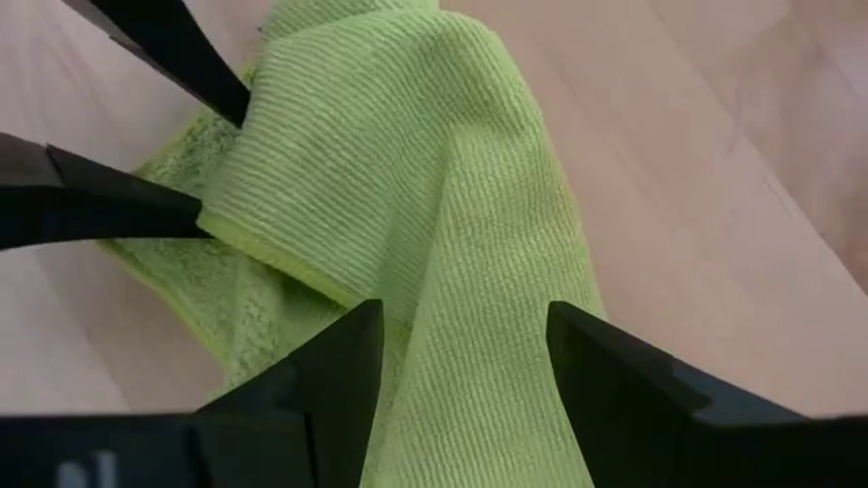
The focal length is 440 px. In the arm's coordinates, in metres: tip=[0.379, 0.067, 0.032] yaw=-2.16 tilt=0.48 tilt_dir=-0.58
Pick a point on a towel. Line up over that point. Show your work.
Towel: pixel (461, 293)
Spot straight below the gripper: (470, 317)
Error right in the image: about -0.002 m
Error up in the image: about 0.007 m
Image right, in the arm's axes = (cos(yaw), sin(yaw)) = (cos(-2.16), sin(-2.16)) = (-0.556, -0.831)
Image up, in the arm's axes = (-sin(yaw), cos(yaw)) = (0.831, -0.556)
Move = error right * image right + error up * image up = -0.002 * (-0.556, -0.831) + 0.007 * (0.831, -0.556) = (0.007, -0.002) m
Goal = tip + move = (0.379, 0.067) + (0.007, -0.002) = (0.386, 0.065) m
Length of the move = sqrt(0.007^2 + (-0.002)^2) = 0.007 m
Lined up before the move (within 0.02 m)? 0.007 < 0.02, so yes
